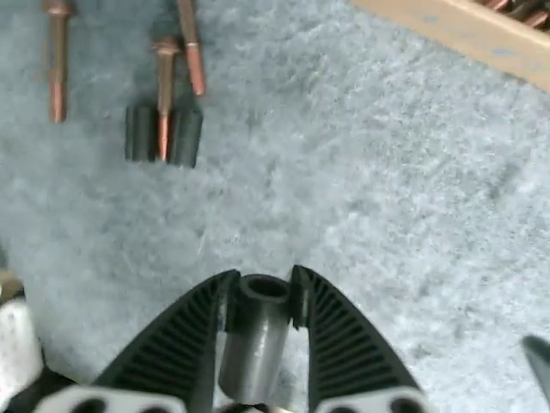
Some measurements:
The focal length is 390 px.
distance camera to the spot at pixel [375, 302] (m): 0.26
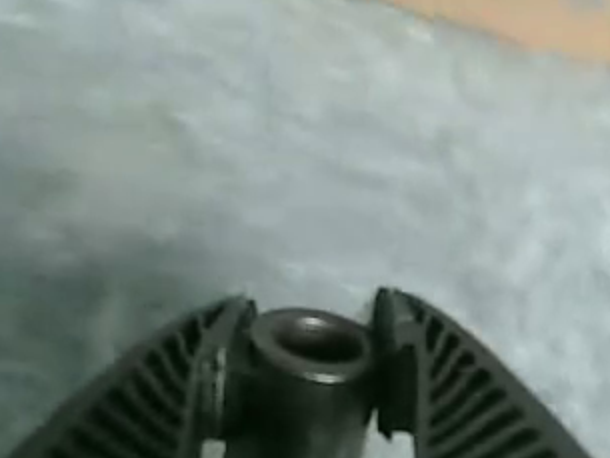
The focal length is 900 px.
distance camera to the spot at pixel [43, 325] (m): 0.21
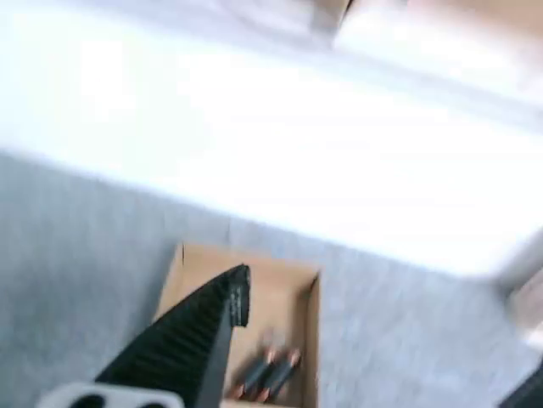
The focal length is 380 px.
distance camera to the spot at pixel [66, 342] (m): 0.37
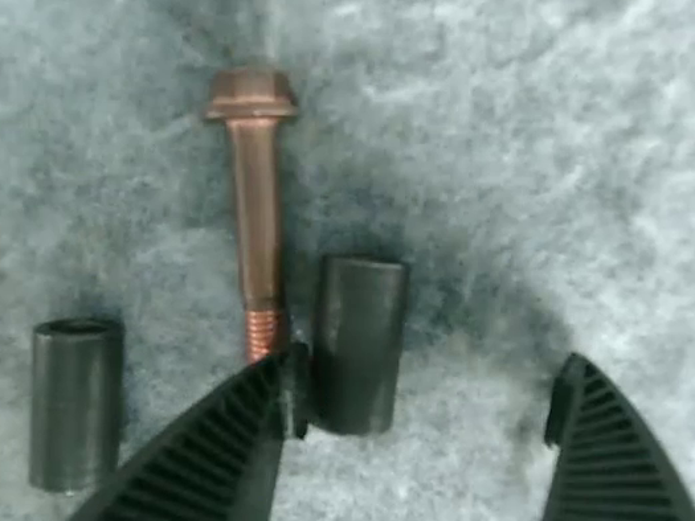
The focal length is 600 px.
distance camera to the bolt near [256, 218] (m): 0.12
